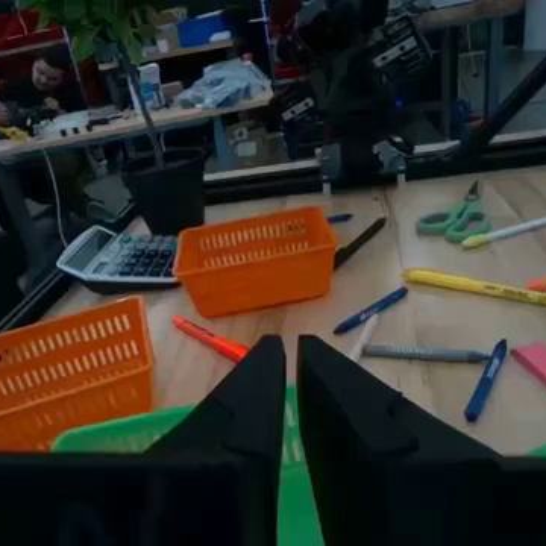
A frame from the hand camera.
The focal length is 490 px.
Is the pale white stick near [373, 320] lost if only the left half of the frame is kept?
(1) yes (2) no
1
Facing the lens head-on, would the pale white stick near [373, 320] be off to your right or left?
(1) left (2) right
1
